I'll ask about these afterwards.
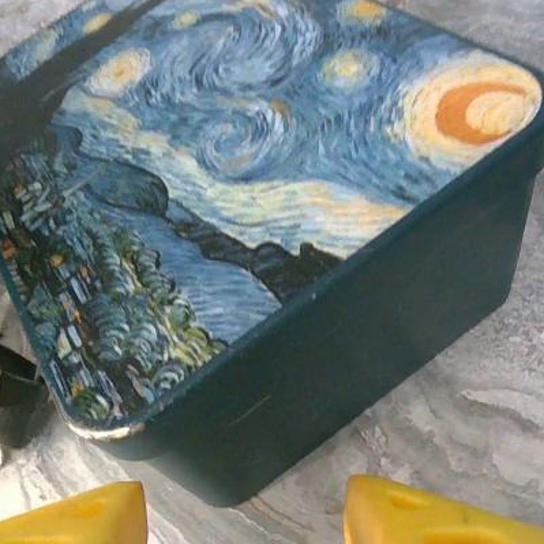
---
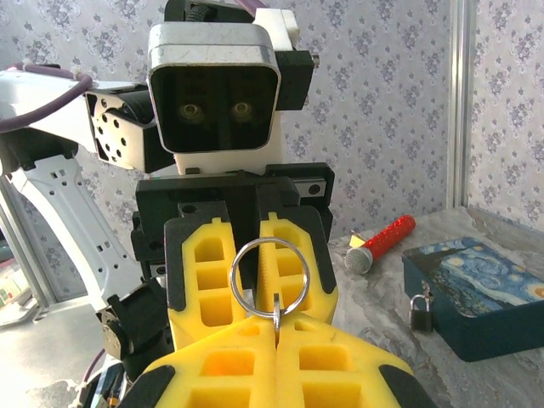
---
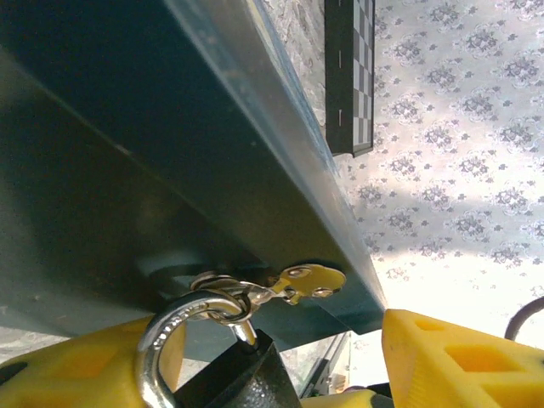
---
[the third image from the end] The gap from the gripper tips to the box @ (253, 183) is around 2.8in.
